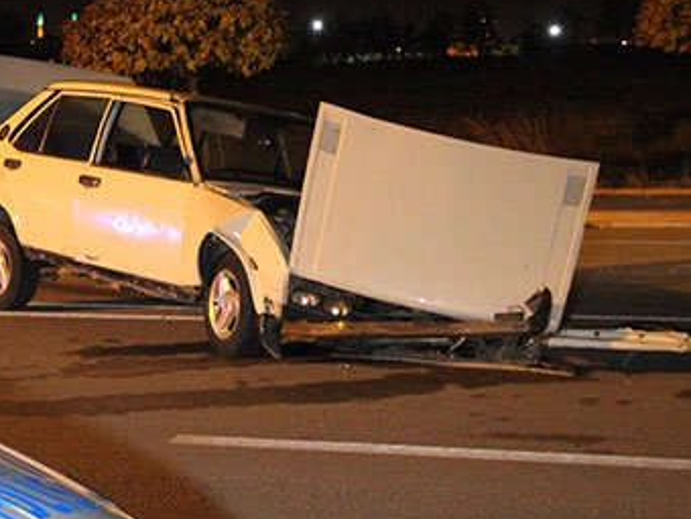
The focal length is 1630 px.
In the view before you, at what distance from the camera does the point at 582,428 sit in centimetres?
885

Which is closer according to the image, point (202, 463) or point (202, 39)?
point (202, 463)

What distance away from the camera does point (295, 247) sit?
10.0 m

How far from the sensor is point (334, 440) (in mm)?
8455

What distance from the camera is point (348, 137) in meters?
9.91

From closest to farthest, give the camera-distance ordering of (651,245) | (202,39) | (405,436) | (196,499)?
(196,499), (405,436), (651,245), (202,39)

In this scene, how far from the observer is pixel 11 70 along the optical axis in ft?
45.5

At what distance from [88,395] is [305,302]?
1.51m

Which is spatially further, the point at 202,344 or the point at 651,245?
the point at 651,245

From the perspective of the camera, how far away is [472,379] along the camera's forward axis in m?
10.2

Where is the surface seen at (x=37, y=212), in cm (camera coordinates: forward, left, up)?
(1207, 230, 35)

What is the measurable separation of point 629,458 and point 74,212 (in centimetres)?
509

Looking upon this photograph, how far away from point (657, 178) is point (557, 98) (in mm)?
29893

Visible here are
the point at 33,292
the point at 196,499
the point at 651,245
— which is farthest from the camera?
the point at 651,245

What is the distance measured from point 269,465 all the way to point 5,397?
7.20 feet

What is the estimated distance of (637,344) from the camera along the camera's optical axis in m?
10.6

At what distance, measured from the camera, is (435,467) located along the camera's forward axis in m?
7.97

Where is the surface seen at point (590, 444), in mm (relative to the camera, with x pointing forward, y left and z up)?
(8484, -1258, -953)

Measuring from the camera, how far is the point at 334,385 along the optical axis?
9897mm

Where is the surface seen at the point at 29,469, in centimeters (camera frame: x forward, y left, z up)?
(369, 72, -48)

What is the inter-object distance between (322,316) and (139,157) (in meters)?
2.21

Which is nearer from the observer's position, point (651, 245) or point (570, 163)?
point (570, 163)

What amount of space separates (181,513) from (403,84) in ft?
197
